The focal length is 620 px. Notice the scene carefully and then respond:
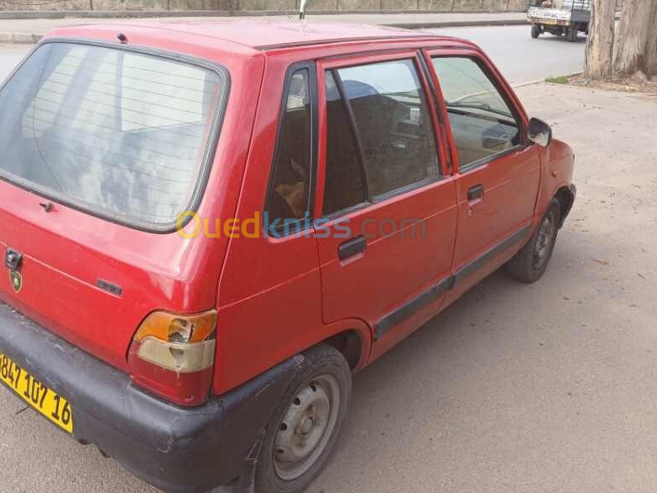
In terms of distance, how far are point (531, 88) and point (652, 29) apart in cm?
441

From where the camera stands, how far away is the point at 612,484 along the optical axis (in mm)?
2726

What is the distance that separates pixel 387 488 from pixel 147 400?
3.77ft

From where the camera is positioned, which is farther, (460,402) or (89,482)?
(460,402)

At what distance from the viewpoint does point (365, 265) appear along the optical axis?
2517mm

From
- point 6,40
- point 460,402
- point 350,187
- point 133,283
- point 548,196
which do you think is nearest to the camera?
point 133,283

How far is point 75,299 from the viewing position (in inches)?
80.6

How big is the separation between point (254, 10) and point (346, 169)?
26247 millimetres

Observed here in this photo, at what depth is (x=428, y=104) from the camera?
9.60ft

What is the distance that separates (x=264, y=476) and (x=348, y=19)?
25.3 metres

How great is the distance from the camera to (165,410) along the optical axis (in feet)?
6.27

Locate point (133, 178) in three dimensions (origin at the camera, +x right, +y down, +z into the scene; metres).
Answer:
(-0.66, -0.23, 2.06)

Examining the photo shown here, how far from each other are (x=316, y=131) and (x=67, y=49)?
114 cm

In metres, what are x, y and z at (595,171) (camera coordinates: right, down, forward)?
(3.19, -0.90, 7.58)

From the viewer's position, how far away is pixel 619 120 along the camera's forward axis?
10695mm

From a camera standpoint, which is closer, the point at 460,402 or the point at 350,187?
the point at 350,187

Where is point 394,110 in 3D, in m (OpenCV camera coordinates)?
(0.30, -0.62, 2.83)

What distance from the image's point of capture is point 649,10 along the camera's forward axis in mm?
14365

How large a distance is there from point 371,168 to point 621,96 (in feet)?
40.8

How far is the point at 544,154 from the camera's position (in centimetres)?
404

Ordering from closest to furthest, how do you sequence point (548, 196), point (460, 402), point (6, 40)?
1. point (460, 402)
2. point (548, 196)
3. point (6, 40)

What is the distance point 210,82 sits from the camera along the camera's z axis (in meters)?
2.06

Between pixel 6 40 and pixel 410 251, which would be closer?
pixel 410 251
